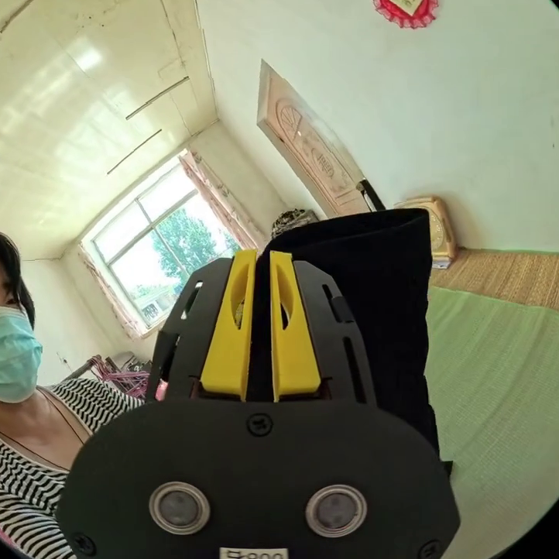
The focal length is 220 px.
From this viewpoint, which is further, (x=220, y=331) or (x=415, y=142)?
(x=415, y=142)

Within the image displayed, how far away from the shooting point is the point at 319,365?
6.9 centimetres

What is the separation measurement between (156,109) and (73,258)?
3.242 metres

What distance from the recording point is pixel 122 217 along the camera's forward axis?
326.4cm

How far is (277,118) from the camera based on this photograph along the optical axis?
6.083 ft

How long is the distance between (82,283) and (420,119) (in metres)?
5.097

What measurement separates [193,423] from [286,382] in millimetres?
30

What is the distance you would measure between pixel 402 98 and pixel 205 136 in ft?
11.736

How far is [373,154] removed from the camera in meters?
1.152

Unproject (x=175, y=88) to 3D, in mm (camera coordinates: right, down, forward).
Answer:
(-1268, -2408, 1857)

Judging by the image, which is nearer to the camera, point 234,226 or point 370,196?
point 370,196

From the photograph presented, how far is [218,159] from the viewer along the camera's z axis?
129.01 inches

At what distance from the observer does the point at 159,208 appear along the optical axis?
132.58 inches

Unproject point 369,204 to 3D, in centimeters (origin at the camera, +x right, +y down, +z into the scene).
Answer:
(74.0, -58.9, 161.3)

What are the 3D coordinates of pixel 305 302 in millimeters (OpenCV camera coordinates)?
(11, 9, 88)

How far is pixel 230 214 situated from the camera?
337.6 centimetres

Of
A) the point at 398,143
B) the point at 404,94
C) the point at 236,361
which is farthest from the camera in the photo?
the point at 398,143

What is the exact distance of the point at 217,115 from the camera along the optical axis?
3.012 m

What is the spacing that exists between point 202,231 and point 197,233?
92 millimetres

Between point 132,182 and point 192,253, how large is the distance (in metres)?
1.784

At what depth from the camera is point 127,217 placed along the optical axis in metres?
3.282

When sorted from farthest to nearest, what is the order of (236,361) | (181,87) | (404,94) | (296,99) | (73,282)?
(73,282)
(181,87)
(296,99)
(404,94)
(236,361)

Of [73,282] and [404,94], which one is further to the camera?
[73,282]
